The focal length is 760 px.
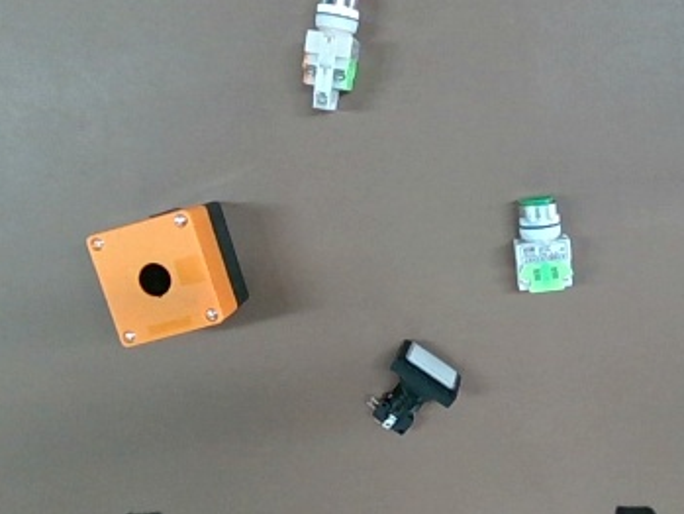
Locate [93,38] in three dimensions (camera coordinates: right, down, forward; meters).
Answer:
(-0.171, -0.153, 0.552)

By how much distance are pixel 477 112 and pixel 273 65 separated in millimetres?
146

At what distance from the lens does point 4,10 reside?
1.833 feet

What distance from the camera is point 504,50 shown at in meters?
0.510

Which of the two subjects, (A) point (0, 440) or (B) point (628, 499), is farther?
(A) point (0, 440)

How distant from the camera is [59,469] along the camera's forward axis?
0.619m

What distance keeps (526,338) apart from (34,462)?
15.31 inches

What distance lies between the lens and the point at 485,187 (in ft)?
1.734

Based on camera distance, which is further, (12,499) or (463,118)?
(12,499)

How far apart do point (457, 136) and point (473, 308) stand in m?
0.125

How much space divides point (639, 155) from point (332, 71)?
0.220 m

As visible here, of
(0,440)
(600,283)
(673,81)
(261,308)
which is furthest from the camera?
(0,440)

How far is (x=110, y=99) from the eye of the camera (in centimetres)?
55.8

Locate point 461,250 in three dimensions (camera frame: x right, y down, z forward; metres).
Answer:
(0.087, -0.005, 0.539)

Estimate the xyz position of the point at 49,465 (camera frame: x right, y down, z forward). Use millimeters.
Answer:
(-221, 160, 620)

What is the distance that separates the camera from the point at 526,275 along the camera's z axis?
0.510 meters

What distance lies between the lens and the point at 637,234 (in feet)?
1.698

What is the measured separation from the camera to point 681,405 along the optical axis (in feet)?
1.754

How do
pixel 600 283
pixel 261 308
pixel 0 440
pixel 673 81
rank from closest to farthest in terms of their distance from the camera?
1. pixel 673 81
2. pixel 600 283
3. pixel 261 308
4. pixel 0 440

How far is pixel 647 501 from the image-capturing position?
55.2 cm

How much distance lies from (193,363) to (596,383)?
30.0 centimetres

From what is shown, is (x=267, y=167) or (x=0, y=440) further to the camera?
(x=0, y=440)

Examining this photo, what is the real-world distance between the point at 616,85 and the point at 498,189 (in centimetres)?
10.8
